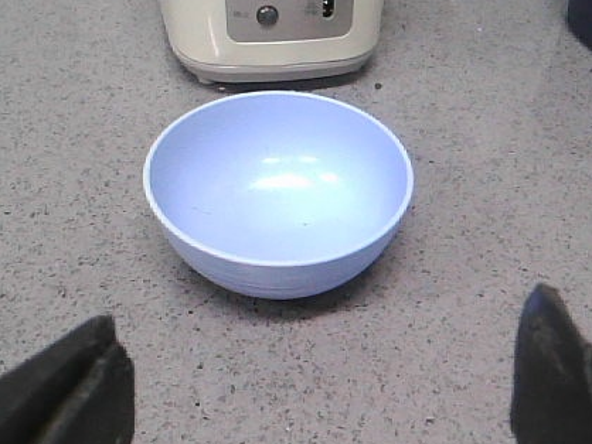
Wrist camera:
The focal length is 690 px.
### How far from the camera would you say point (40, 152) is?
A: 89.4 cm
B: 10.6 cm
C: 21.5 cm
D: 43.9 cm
D

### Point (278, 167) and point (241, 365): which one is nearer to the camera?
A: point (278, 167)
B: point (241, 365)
B

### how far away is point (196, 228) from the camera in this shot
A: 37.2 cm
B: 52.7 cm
A

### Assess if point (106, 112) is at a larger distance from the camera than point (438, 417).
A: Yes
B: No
A

